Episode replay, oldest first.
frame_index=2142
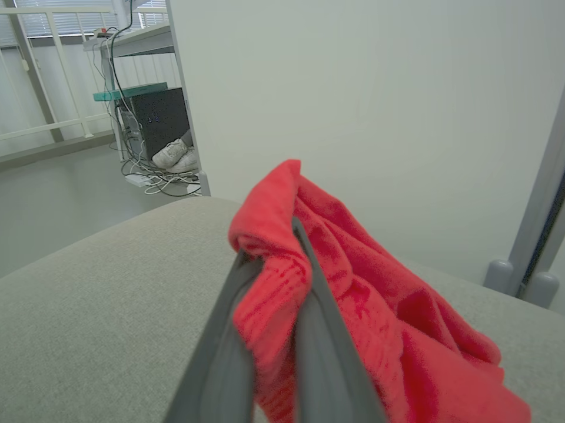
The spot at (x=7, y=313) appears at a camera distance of 13 inches.
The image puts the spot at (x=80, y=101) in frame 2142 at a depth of 98 inches.
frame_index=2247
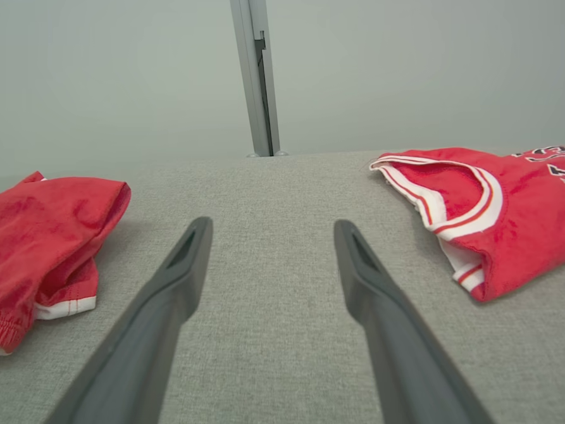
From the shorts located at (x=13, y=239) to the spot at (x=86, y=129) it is 25 inches.
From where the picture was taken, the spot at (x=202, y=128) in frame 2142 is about 40 inches away.
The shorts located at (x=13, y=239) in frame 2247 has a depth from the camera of 8 inches.
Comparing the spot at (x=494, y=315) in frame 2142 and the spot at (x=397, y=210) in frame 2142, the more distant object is the spot at (x=397, y=210) in frame 2142.
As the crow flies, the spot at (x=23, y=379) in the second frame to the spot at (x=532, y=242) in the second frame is 14 inches.
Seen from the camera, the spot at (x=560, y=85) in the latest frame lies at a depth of 23 inches.
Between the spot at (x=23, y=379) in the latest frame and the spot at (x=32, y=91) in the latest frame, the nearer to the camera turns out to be the spot at (x=23, y=379) in the latest frame.
